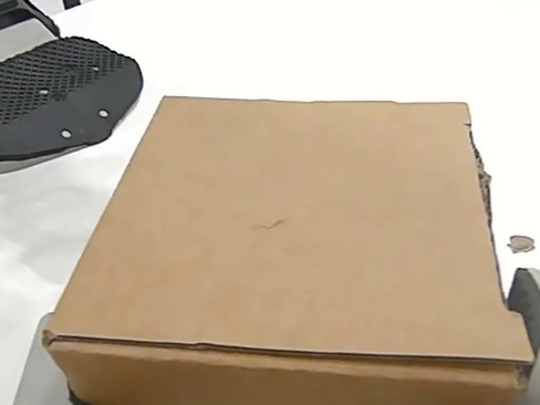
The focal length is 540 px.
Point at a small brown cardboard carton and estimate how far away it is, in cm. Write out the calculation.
Pixel: (292, 341)
Edge pixels: (53, 314), (523, 326)
Apparent span = √((523 − 53)² + (326 − 314)²) = 470 px
True span ≈ 8.0 cm
Depth = focal length × true span / apparent span = 540 × 8.0 / 470 = 9.2 cm
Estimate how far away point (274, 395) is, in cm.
9.2
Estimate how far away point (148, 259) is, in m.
0.101
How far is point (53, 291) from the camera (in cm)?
21.9
